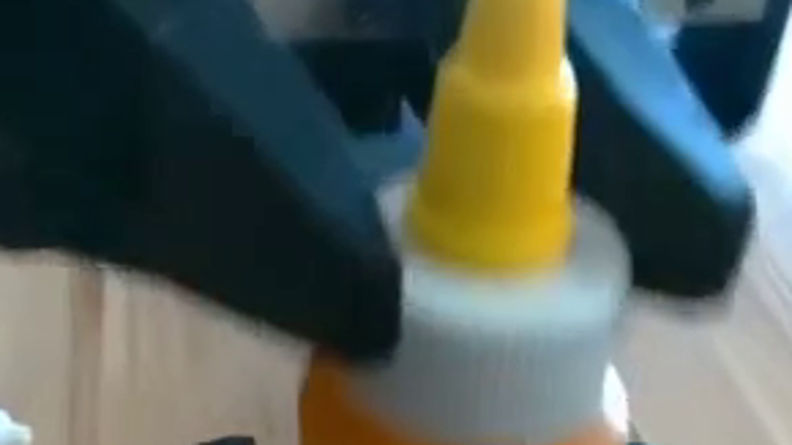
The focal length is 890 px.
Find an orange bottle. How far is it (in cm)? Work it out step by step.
Pixel: (460, 440)
Endpoints: (310, 369), (613, 374)
Size in pixels = sqrt((613 - 310)^2 + (374 - 369)^2) = 303 px
Real size: about 2.8 cm
Depth = focal length * real size / size in pixels = 890 * 2.8 / 303 = 8.2 cm
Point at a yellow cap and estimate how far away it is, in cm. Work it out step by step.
Pixel: (490, 211)
Endpoints: (435, 96), (574, 102)
Size in pixels = sqrt((574 - 435)^2 + (102 - 96)^2) = 139 px
Real size: about 1.1 cm
Depth = focal length * real size / size in pixels = 890 * 1.1 / 139 = 7.0 cm
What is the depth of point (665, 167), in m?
0.078
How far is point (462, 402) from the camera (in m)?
0.076
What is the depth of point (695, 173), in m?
0.076
